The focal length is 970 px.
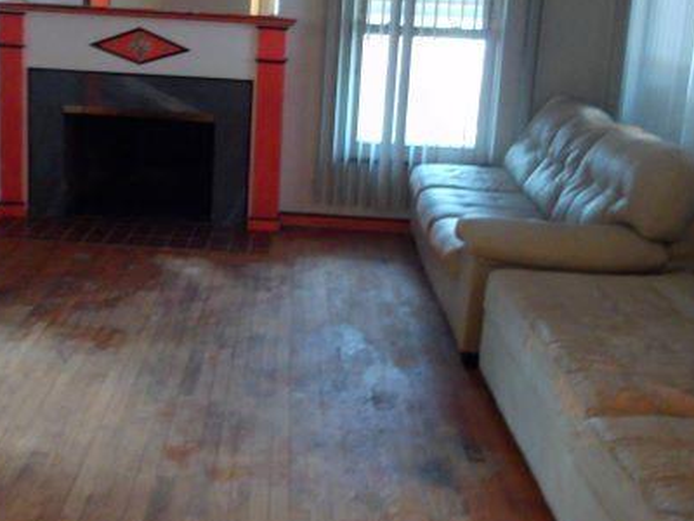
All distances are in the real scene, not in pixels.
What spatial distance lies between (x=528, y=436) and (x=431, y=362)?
33.8 inches

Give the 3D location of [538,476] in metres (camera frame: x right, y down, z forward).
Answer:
(0.52, 0.59, 2.73)

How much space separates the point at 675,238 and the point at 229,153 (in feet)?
8.45

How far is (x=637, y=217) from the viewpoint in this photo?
139 inches

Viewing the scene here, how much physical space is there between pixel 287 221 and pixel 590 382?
336 centimetres

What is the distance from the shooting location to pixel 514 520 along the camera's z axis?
2.60m

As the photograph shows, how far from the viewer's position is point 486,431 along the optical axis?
3109 millimetres

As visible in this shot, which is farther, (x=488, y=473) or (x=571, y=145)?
(x=571, y=145)

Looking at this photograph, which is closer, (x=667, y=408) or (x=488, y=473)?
(x=667, y=408)

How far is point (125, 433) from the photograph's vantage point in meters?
2.90

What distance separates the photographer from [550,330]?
278 centimetres

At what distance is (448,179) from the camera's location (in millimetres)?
4882

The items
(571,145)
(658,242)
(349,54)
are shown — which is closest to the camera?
(658,242)

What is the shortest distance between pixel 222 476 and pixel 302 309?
1.51m

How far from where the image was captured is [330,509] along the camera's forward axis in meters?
2.59

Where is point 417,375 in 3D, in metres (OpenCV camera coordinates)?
(0.25, 0.41, 3.52)

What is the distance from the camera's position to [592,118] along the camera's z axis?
14.8 feet

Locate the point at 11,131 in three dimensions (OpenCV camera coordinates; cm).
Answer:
(-185, -71, 519)

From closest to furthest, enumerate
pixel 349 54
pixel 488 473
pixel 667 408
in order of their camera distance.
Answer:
pixel 667 408
pixel 488 473
pixel 349 54

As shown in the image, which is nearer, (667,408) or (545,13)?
(667,408)

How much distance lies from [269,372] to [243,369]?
0.31 ft

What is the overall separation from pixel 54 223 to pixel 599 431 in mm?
3738

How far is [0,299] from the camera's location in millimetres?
3984
